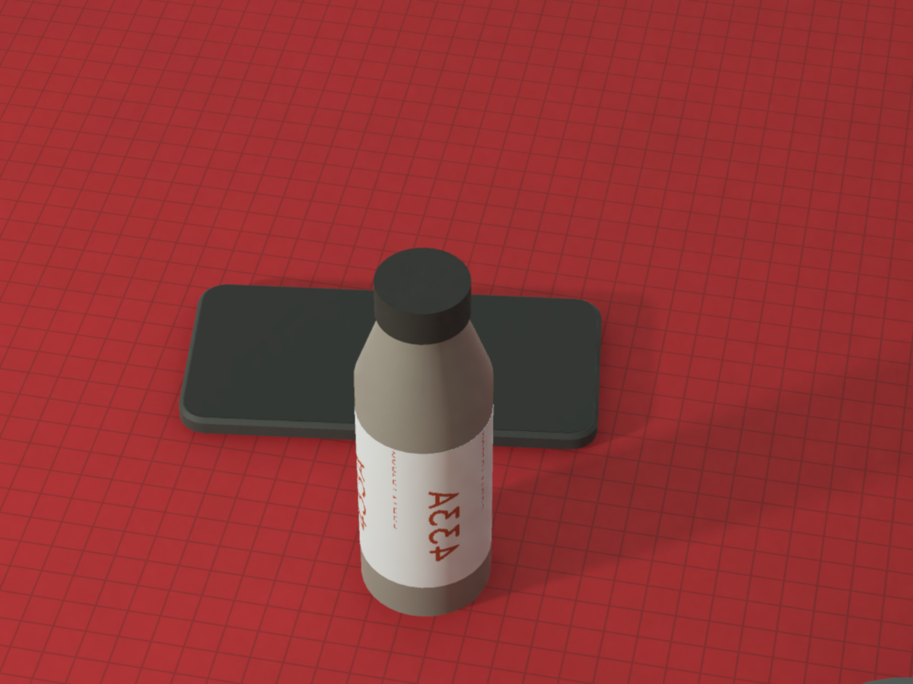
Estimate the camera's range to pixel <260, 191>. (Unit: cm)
103.9 centimetres
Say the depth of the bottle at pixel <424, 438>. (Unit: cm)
82.3 centimetres
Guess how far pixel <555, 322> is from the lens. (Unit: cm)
97.3 centimetres
